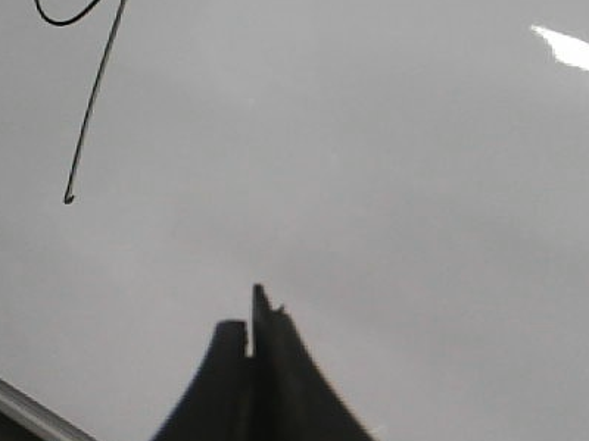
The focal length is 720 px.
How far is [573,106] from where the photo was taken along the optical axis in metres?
0.306

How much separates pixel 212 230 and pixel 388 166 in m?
0.099

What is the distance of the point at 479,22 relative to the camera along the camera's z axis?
313 millimetres

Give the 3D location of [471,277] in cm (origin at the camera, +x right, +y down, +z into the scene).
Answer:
(7.8, 2.5, 33.1)

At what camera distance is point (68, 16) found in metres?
0.387

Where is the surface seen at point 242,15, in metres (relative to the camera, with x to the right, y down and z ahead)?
(-0.026, -0.101, 0.352)

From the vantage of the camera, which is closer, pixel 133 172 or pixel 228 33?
pixel 228 33

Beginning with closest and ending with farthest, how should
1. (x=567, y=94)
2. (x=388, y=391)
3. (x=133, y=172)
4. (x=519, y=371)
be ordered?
(x=567, y=94) < (x=519, y=371) < (x=388, y=391) < (x=133, y=172)

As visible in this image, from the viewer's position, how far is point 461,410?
343 mm

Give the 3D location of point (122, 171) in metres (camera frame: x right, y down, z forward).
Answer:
(-0.094, -0.027, 0.391)

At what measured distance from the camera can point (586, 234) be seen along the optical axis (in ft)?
1.024

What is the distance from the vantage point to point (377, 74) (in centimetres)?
33.2

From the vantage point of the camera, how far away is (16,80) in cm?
40.5

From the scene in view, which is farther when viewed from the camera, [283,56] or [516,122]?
[283,56]

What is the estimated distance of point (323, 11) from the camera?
0.337 metres

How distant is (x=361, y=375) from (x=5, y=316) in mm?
222

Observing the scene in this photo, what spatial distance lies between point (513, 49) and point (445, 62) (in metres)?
0.028

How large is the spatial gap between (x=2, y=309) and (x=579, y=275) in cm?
32.1

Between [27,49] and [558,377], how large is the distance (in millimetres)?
320

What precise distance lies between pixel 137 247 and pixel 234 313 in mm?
66

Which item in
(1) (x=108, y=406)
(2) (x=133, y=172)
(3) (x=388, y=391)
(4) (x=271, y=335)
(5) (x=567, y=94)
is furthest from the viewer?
(1) (x=108, y=406)

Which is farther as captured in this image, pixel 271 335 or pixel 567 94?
pixel 567 94

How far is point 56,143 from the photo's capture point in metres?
0.403
